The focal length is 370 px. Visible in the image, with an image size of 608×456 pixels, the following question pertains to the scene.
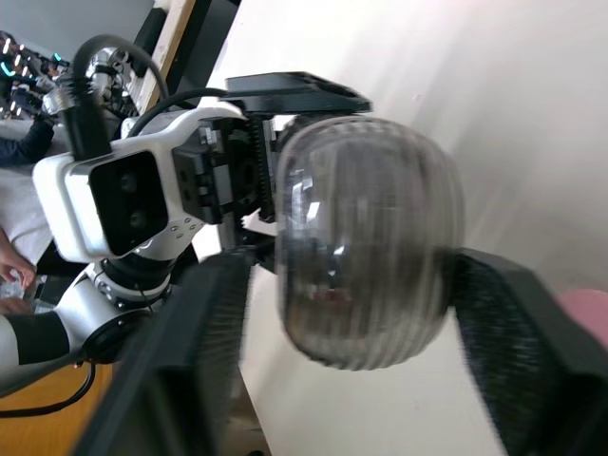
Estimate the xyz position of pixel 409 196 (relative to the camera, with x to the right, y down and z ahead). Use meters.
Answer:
(0.024, -0.007, 0.084)

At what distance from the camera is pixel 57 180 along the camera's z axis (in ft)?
0.47

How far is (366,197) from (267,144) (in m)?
0.11

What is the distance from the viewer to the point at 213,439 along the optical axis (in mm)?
71

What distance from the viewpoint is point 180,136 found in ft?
0.57

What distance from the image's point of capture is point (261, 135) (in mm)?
178

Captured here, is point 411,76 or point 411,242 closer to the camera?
point 411,242

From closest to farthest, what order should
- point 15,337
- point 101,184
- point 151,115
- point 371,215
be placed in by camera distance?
point 371,215 < point 101,184 < point 151,115 < point 15,337

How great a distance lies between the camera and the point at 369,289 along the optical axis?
0.09 metres

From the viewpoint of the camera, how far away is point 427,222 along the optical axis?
8.5cm

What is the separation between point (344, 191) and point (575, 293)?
0.13 metres

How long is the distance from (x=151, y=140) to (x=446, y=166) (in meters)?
0.13

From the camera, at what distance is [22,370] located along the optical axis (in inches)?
11.76

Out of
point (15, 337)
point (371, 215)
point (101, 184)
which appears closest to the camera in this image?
point (371, 215)

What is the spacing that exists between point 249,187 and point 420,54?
0.16 meters

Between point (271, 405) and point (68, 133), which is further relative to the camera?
point (271, 405)

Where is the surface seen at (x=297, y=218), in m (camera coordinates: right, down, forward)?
(-0.002, -0.003, 0.085)

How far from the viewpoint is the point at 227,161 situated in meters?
0.17

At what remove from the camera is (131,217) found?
159 millimetres

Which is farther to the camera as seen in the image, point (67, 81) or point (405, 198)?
point (67, 81)

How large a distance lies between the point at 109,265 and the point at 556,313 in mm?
288

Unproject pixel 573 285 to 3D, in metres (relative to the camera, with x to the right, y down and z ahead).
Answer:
(0.110, 0.023, 0.151)

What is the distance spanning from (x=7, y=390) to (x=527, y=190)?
0.41 meters
